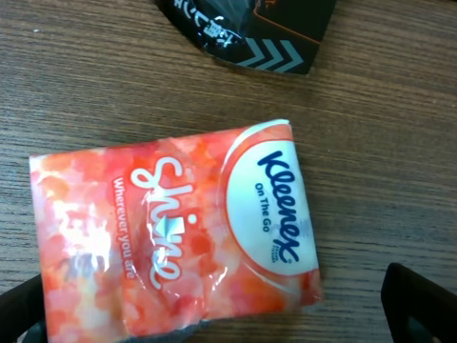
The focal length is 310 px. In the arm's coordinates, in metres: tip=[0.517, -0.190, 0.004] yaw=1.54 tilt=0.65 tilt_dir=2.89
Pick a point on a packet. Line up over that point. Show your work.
Packet: pixel (176, 244)
Where the gripper would land: (226, 281)
Error right in the image ≈ -0.015 m
Error up in the image ≈ 0.013 m
Image right, in the arm's axes = (cos(yaw), sin(yaw)) = (cos(1.54), sin(1.54)) = (0.031, 1.000)
Image up, in the arm's axes = (-sin(yaw), cos(yaw)) = (-1.000, 0.031)
Move = error right × image right + error up × image up = -0.015 × (0.031, 1.000) + 0.013 × (-1.000, 0.031) = (-0.013, -0.015) m
Goal = tip + move = (0.517, -0.190) + (-0.013, -0.015) = (0.504, -0.205) m
Distance to move = √((-0.013)² + (-0.015)²) = 0.01985 m
Lined up already (within 0.02 m)? 0.01985 < 0.02, so yes
